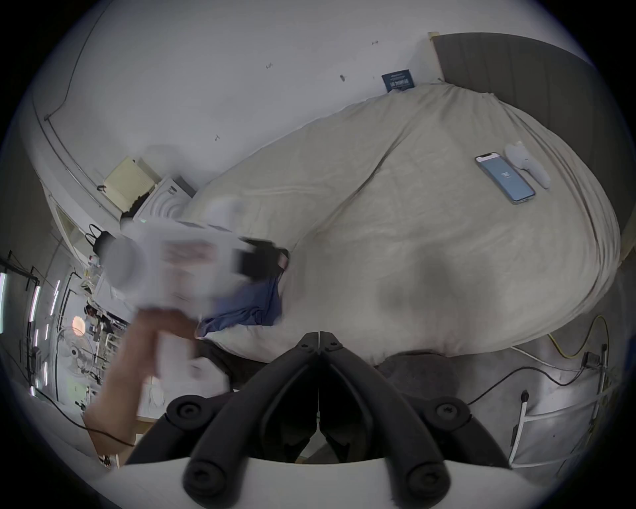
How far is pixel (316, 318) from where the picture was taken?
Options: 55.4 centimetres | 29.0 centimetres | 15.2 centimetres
29.0 centimetres
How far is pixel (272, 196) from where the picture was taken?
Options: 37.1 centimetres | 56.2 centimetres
56.2 centimetres
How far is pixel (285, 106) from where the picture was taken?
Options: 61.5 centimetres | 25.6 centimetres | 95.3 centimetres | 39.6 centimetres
95.3 centimetres
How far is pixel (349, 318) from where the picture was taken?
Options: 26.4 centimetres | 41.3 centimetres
26.4 centimetres
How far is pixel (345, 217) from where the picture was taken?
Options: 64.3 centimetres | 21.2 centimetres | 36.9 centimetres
36.9 centimetres
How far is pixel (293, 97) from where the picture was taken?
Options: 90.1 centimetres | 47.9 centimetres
90.1 centimetres
